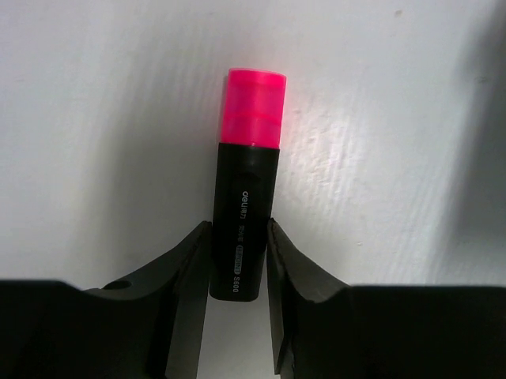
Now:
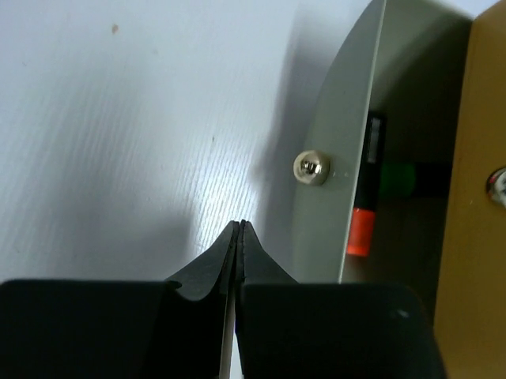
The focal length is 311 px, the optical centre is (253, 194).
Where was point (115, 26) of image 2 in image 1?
out of view
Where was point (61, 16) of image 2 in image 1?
out of view
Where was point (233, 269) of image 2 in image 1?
on the gripper
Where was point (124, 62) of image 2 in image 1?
out of view
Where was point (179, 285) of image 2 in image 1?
on the gripper
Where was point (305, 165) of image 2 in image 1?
out of view
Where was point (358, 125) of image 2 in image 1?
out of view
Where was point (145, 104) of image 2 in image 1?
out of view
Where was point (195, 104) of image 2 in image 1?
out of view
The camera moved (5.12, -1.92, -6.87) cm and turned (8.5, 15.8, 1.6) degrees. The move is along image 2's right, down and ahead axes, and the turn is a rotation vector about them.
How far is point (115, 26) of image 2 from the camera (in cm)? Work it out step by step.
In image 1: out of view, so can't triangulate
Estimated depth ≈ 21.5 cm
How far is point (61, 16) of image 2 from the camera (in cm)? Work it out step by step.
In image 1: out of view, so can't triangulate
Estimated depth ≈ 20.5 cm
